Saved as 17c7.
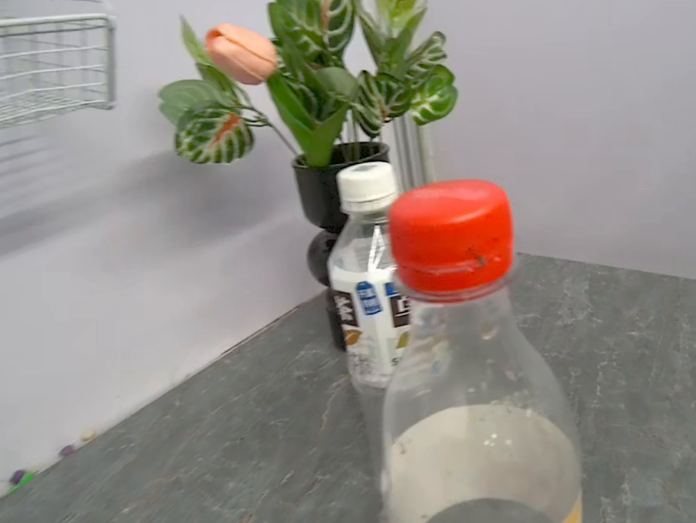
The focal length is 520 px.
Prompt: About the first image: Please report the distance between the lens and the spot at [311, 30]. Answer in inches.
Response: approx. 17.1 inches

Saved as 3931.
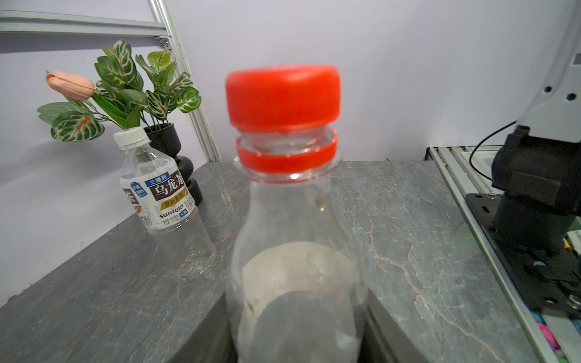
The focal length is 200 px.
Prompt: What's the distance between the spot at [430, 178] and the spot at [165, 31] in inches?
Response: approx. 31.2 inches

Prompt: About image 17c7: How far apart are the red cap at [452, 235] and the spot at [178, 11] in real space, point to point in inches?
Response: approx. 21.1 inches

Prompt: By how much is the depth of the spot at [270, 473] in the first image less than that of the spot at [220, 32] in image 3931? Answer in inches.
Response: 6.5 inches

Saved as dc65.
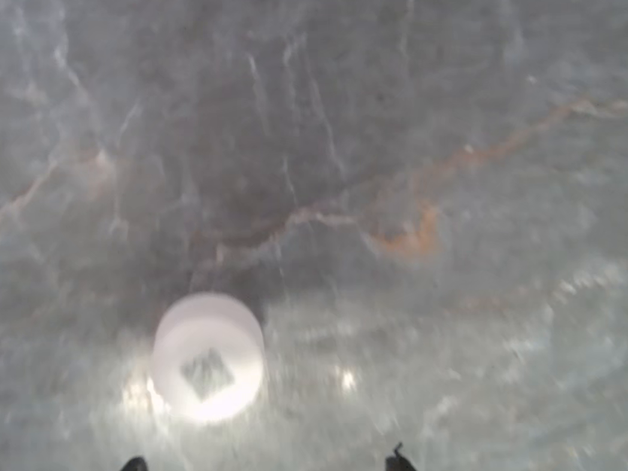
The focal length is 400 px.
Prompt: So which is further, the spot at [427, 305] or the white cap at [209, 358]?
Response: the spot at [427, 305]

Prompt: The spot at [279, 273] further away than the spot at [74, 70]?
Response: yes

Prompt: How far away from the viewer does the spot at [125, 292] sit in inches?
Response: approx. 3.8 inches

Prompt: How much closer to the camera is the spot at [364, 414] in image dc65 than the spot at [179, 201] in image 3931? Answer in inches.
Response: 5.5 inches

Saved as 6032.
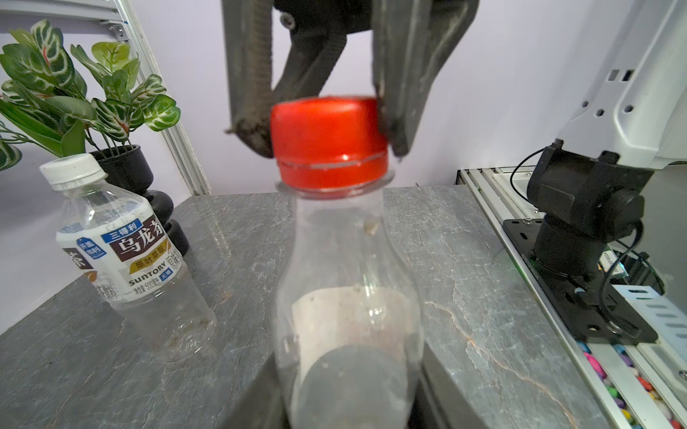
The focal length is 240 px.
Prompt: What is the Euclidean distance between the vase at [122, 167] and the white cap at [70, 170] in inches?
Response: approx. 8.1 inches

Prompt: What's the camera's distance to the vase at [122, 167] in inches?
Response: approx. 13.5 inches

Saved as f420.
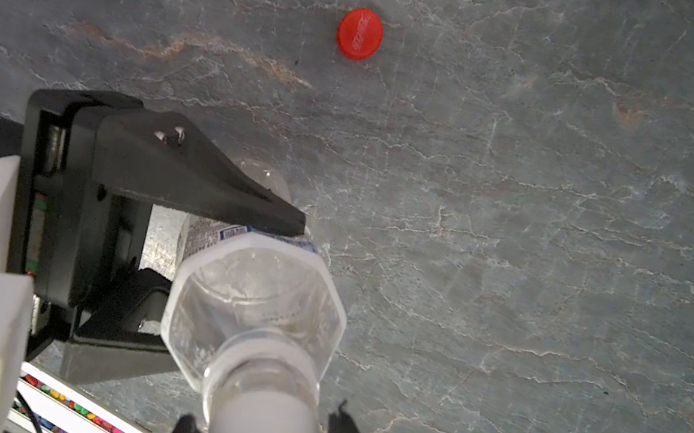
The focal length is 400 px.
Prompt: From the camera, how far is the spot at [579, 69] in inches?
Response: approx. 12.3 inches

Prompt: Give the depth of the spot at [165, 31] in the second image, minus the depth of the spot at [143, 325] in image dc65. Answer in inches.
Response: 19.5 inches

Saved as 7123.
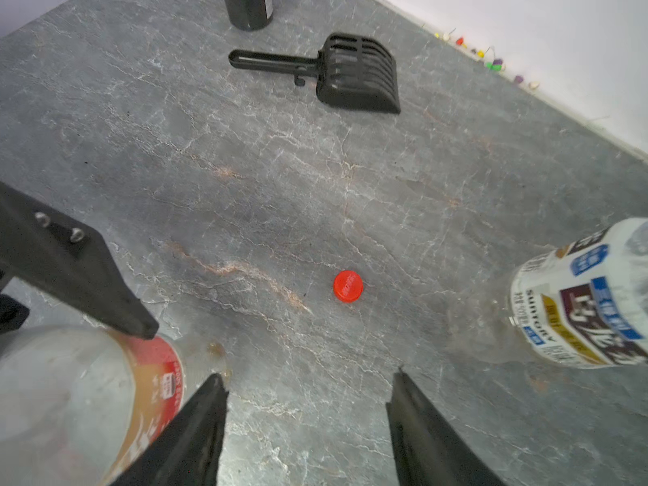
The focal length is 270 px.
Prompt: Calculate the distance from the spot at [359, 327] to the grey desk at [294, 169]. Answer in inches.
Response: approx. 7.2 inches

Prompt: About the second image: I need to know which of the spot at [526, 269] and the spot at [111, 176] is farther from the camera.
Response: the spot at [111, 176]

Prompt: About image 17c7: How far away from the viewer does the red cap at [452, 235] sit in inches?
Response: approx. 4.4 inches

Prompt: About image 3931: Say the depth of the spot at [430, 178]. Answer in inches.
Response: approx. 17.0 inches

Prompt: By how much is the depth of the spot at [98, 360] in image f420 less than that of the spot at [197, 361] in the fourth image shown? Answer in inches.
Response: 4.8 inches

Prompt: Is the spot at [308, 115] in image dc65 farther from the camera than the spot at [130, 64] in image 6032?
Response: no

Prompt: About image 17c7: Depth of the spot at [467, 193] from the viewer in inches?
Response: approx. 4.7 inches

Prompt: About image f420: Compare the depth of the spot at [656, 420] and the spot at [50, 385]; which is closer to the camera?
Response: the spot at [50, 385]

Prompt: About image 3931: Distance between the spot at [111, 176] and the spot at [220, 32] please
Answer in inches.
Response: approx. 18.0 inches

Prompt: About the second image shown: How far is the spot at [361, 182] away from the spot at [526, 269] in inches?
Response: approx. 10.5 inches

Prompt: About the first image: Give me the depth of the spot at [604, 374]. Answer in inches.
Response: approx. 16.2 inches

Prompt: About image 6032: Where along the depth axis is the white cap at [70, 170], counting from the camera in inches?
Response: approx. 6.9 inches

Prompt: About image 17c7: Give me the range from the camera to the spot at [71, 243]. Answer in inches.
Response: approx. 20.9 inches

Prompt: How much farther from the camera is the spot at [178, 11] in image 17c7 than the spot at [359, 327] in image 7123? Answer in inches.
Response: 11.5 inches

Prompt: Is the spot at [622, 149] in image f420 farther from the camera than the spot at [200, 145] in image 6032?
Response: no

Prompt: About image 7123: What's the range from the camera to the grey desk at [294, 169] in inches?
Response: approx. 12.8 inches

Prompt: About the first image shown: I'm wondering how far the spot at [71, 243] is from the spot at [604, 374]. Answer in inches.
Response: approx. 19.4 inches

